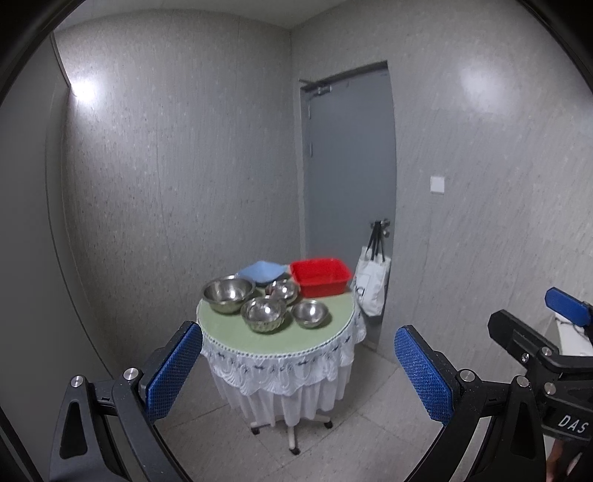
<question>At what distance from the camera does the grey door located at [350, 193] appear? A rough figure will do.</question>
<answer>about 1.8 m</answer>
<question>Let me know how far beyond the small round table located at [315, 339] the white tote bag located at [373, 284] sits along the viewing direction. A rough figure will do.</question>
<answer>about 0.8 m</answer>
<question>Find the depth of the spot at pixel [148, 138]. A rough figure will do.</question>
<answer>about 1.2 m</answer>
<question>Tell me how far into the scene the pale blue plate located at [262, 271] sits, measured from the camera. A rough figure will do.</question>
<answer>about 1.1 m</answer>
